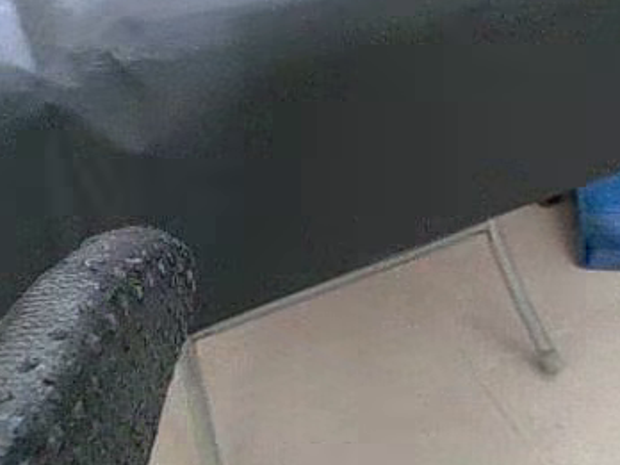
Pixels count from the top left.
more remote of the spot at (581, 4) and the spot at (113, 36) - the spot at (581, 4)
further back: the spot at (572, 120) or the spot at (40, 171) - the spot at (572, 120)
the spot at (341, 216) or the spot at (515, 277) in front - the spot at (341, 216)
the spot at (130, 294) depth value - 82 mm
dist the spot at (581, 4) to the spot at (40, 171) - 199 mm
real distance the spot at (130, 294) to the spot at (515, 277) - 900 mm
